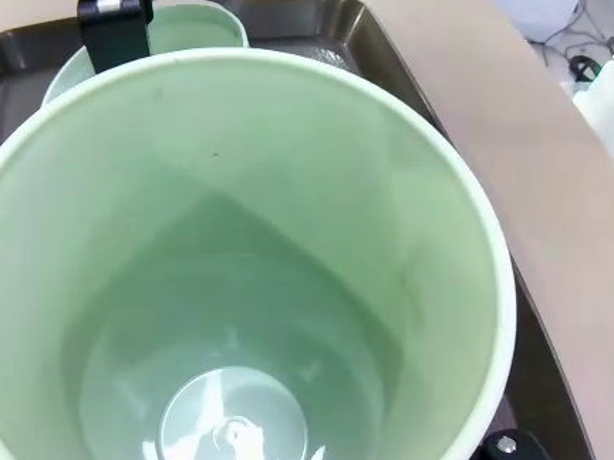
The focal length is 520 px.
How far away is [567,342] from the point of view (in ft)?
0.849

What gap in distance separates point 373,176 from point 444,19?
35.6 centimetres

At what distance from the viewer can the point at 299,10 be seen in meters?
0.353

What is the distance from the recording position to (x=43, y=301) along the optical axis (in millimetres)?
109

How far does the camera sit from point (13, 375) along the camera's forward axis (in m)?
0.091

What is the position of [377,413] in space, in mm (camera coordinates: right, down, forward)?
(20, 52, 139)

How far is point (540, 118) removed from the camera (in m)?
0.356

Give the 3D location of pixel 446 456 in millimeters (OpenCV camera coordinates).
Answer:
(21, 34, 71)

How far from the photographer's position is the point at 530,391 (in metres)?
0.225

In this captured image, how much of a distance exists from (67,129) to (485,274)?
0.090 metres

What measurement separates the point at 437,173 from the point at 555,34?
7.560 ft

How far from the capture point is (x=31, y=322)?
0.104m

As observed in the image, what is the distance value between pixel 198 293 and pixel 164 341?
20mm

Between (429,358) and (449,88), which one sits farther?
(449,88)

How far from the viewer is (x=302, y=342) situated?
0.163 m

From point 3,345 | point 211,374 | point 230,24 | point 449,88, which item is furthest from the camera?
point 449,88

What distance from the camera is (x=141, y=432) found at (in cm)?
15.0

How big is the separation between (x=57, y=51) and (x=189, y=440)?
0.281 m

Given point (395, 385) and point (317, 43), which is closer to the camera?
point (395, 385)

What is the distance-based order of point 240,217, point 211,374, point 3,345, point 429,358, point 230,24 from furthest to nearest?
point 230,24 > point 211,374 > point 240,217 > point 429,358 > point 3,345

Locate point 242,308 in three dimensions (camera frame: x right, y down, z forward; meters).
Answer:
(-0.021, 0.025, 0.163)

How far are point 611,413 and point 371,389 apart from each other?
186 mm

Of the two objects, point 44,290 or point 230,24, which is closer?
point 44,290
